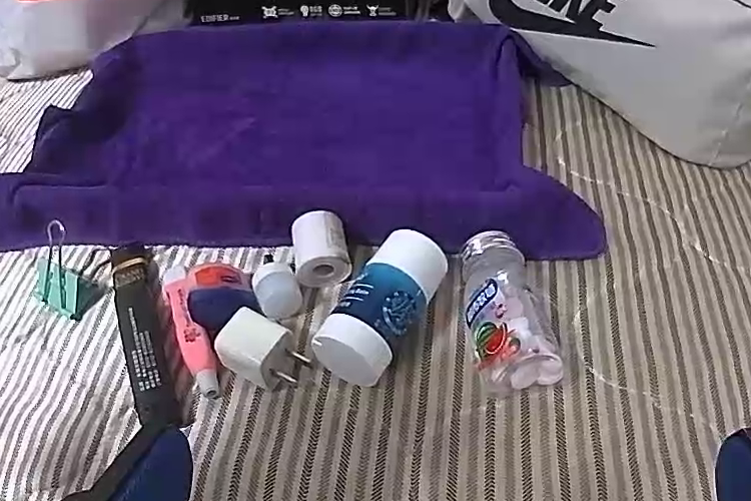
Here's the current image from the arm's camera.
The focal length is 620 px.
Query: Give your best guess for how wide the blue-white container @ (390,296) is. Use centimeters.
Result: 3.5 centimeters
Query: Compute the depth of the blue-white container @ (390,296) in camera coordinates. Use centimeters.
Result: 28.3 centimeters
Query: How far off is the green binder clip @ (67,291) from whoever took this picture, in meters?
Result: 0.308 meters
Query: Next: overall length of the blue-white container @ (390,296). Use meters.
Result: 0.081 meters
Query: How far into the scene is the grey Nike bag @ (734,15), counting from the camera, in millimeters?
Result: 322 millimeters
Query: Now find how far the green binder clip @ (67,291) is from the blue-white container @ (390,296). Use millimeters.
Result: 198 millimeters
